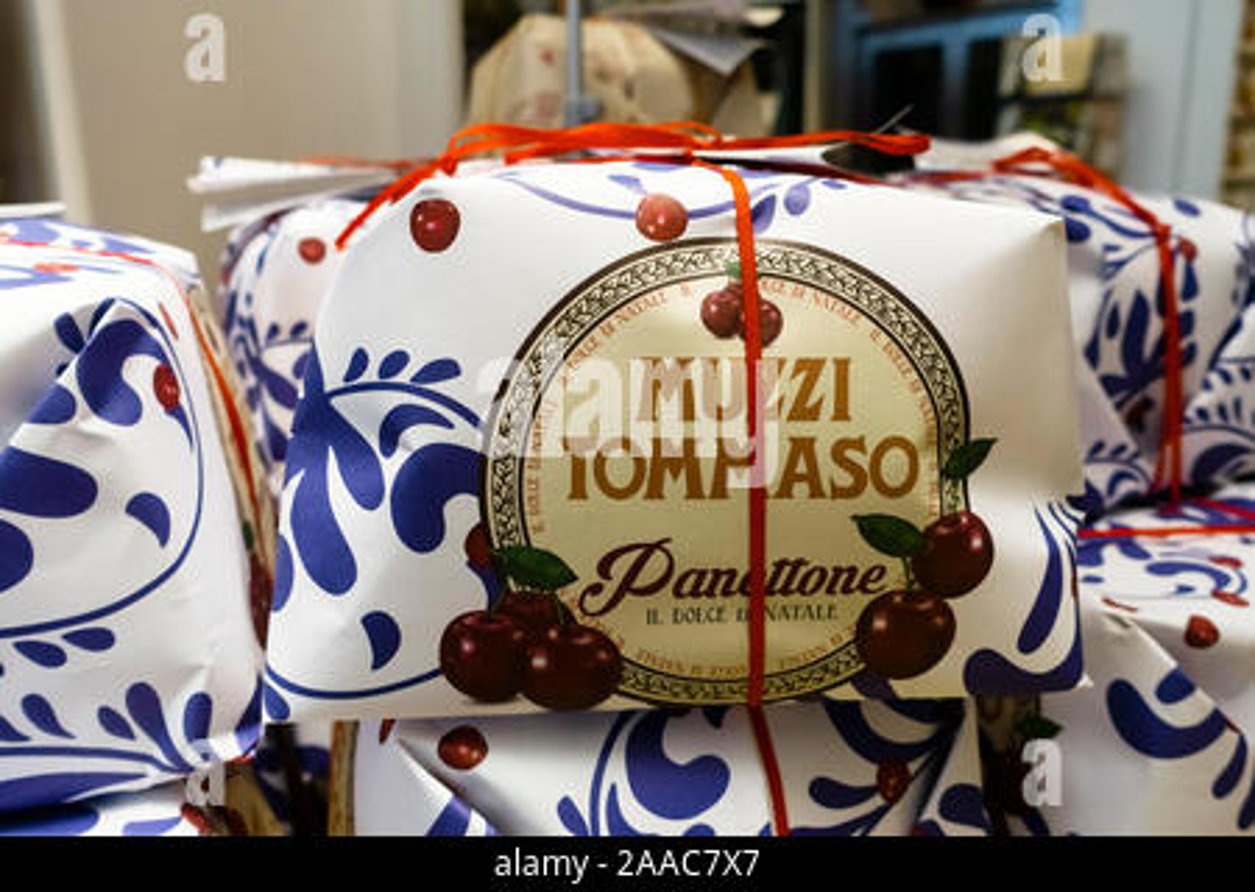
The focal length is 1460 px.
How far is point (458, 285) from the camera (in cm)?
42.1
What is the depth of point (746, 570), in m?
0.426
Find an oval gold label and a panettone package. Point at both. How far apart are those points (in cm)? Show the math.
Oval gold label: at (684, 458), depth ≈ 42.0 cm
Panettone package: at (645, 466), depth ≈ 42.0 cm
Gap across the image ≈ 1.1 cm
Depth gap = 42.0 − 42.0 = 0.0 cm
Total distance = √(gap across the image² + depth gap²) = √(1.1² + 0.0²) = 1.1 cm
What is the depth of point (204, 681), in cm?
42.3
